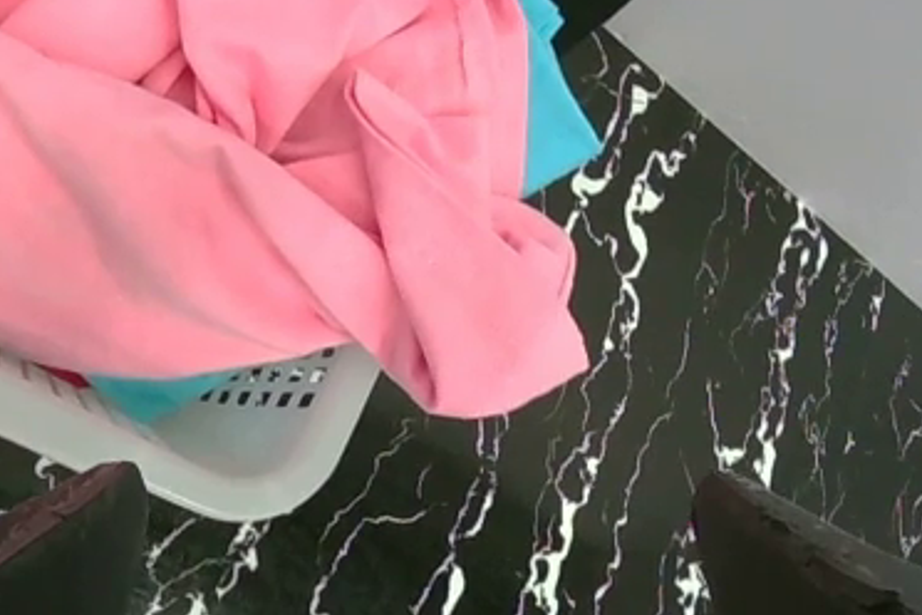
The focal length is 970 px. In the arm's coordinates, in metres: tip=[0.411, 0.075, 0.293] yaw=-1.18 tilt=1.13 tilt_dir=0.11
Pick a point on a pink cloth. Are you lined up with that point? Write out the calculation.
Pink cloth: pixel (112, 60)
Where the gripper would land if lowered vertically: (60, 523)
Error right in the picture ≈ -0.020 m (as if seen from straight overhead; perspective puts the point's pixel right of the landing spot)
Error up in the picture ≈ 0.135 m
Picture right, in the arm's axes = (cos(yaw), sin(yaw)) = (cos(-1.18), sin(-1.18)) = (0.381, -0.925)
Picture up, in the arm's axes = (-sin(yaw), cos(yaw)) = (0.925, 0.381)
Move = error right * picture right + error up * picture up = -0.020 * (0.381, -0.925) + 0.135 * (0.925, 0.381) = (0.117, 0.070) m
Goal = tip + move = (0.411, 0.075) + (0.117, 0.070) = (0.528, 0.145) m
Length of the move = sqrt(0.117^2 + 0.070^2) = 0.136 m
Lined up (within 0.02 m)? 0.136 >= 0.02, so no
